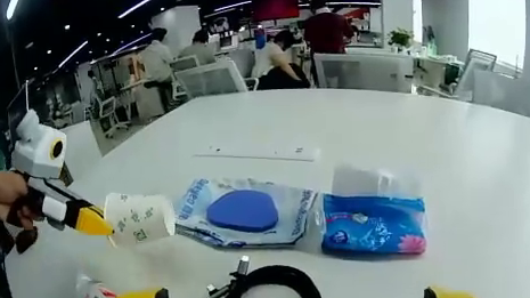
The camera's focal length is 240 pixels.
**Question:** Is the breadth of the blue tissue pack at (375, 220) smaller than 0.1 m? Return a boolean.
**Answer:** True

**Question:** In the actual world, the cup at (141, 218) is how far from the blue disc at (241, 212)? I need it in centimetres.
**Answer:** 15.2 cm

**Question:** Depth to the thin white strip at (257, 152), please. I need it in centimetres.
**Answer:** 54.8 cm

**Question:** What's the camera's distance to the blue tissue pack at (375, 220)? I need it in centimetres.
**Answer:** 29.6 cm

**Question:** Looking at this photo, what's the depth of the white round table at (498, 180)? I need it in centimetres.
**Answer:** 37.3 cm

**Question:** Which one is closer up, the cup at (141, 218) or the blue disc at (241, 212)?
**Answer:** The cup

